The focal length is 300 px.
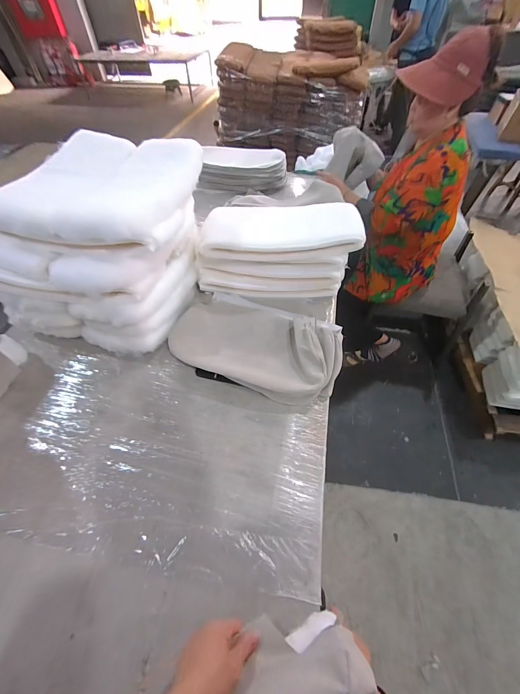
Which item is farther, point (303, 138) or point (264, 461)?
point (303, 138)

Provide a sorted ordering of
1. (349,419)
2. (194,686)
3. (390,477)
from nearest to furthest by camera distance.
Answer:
(194,686), (390,477), (349,419)

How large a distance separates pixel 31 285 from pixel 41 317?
10.1cm

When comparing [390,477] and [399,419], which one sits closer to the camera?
[390,477]

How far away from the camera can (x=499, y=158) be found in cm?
177.1

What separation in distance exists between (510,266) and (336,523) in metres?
1.593

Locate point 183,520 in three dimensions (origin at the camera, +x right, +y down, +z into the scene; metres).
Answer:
(-0.156, 0.354, 0.605)

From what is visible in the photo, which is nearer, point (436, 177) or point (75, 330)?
point (75, 330)

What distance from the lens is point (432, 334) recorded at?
6.127 feet

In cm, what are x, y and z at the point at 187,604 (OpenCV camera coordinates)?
(-12.9, 46.0, 52.9)

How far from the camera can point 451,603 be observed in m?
1.076

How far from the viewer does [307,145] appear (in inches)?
88.15

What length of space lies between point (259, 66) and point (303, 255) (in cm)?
200.7

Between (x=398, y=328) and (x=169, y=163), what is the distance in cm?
160.0

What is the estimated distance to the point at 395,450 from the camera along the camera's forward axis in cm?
141.9

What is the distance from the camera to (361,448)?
56.25 inches

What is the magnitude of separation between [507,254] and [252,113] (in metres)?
1.989

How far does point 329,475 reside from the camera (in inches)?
52.84

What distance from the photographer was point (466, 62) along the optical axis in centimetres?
93.4

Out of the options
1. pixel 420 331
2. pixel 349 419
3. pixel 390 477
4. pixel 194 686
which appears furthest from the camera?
pixel 420 331

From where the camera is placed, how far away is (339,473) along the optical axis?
4.445 ft

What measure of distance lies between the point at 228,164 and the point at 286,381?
106.2cm

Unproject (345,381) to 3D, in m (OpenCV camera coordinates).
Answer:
(0.465, 0.189, 1.616)
